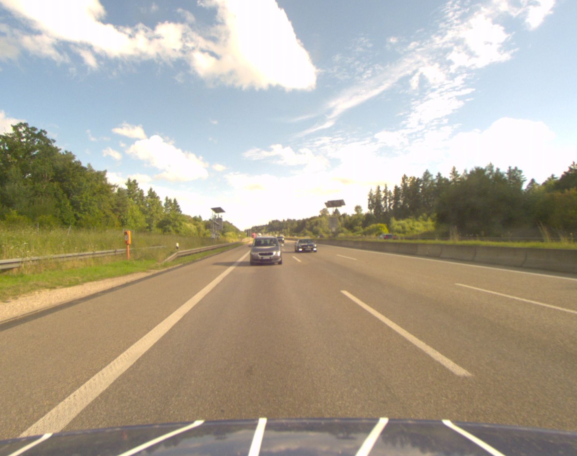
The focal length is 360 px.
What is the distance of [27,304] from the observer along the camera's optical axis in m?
8.97

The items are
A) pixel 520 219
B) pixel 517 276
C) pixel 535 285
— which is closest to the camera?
pixel 535 285

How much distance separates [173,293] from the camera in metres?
11.0

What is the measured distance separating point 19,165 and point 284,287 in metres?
66.6

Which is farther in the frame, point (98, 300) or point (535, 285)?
point (535, 285)

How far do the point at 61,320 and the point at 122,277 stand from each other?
7.51m

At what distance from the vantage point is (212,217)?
2169 inches

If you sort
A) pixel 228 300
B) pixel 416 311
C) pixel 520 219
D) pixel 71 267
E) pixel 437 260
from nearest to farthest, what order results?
pixel 416 311, pixel 228 300, pixel 71 267, pixel 437 260, pixel 520 219

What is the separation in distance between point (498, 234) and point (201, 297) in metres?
54.5

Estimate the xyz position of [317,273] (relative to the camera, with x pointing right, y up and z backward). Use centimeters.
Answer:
(117, -198, -1548)

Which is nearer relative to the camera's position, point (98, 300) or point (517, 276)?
point (98, 300)

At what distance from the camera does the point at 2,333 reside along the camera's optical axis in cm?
650

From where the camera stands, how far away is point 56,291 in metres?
10.9

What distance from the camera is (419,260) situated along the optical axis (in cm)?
2130

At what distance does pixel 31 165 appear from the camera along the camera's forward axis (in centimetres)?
6103

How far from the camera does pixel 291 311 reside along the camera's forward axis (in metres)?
7.93

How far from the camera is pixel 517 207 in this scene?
172 ft

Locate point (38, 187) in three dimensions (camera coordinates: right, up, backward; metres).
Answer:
(-43.79, 6.94, -59.55)

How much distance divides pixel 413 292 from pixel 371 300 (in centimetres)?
162

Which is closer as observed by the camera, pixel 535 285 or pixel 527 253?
pixel 535 285

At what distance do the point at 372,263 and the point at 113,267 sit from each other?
44.6 feet

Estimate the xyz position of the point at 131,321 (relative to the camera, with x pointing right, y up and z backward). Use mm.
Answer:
(-3328, -1958, -7230)

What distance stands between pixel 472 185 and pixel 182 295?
59472mm
